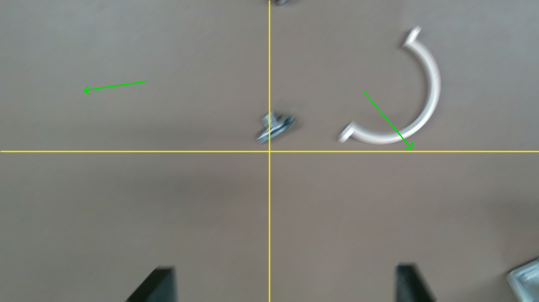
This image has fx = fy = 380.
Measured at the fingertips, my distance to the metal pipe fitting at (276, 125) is 16 inches.
